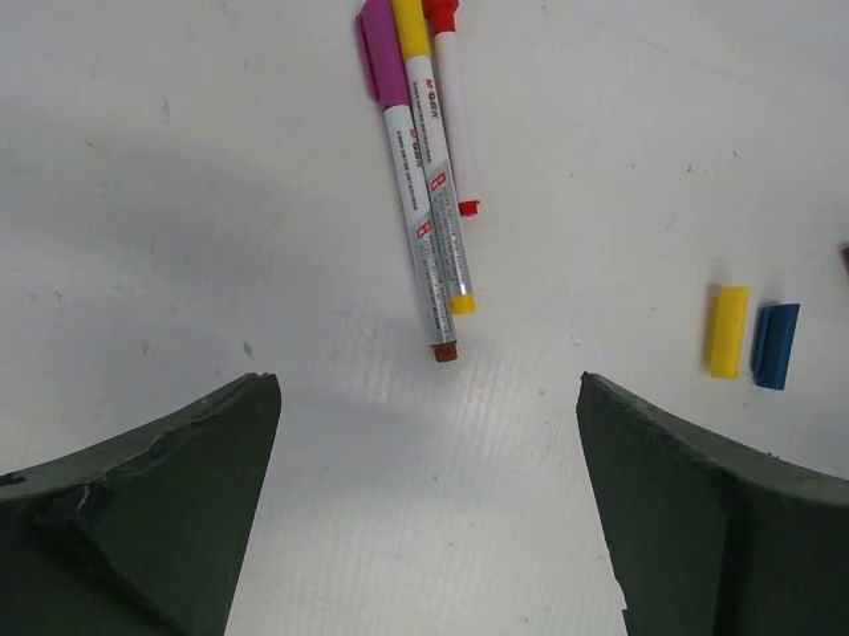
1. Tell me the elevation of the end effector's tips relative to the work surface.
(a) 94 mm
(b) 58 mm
(b)
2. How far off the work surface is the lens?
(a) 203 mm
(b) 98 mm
(a)
